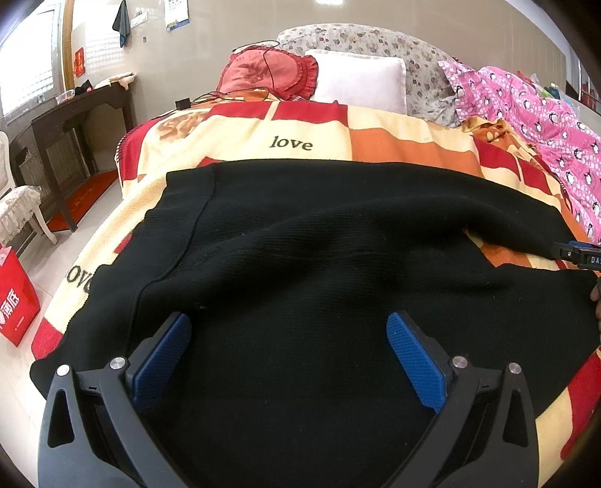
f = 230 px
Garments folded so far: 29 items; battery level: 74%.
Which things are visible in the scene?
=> A bed, a black garment, pillows, a dark table, a chair, a red bag and gripper jaws.
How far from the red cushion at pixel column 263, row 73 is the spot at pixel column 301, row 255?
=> 89.5 cm
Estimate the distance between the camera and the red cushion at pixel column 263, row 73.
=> 70.8 cm
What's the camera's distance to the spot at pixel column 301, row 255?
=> 11.9 cm
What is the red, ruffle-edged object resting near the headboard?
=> A cushion.
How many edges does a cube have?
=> A cube has twelve edges.
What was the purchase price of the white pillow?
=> The photo cannot show that.
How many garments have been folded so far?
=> 29 items.
